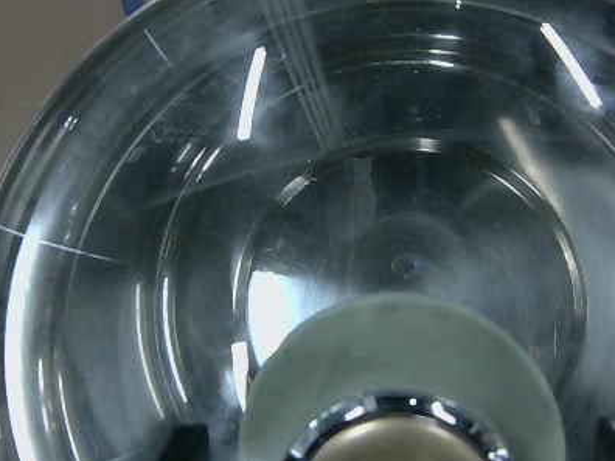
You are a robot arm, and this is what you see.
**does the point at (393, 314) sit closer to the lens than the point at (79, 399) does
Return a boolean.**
True

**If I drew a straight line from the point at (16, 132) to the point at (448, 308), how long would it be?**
25.3 cm

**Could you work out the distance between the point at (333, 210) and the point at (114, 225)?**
8.7 cm

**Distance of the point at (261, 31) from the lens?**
20.0 cm

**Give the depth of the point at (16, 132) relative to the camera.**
33.4 cm

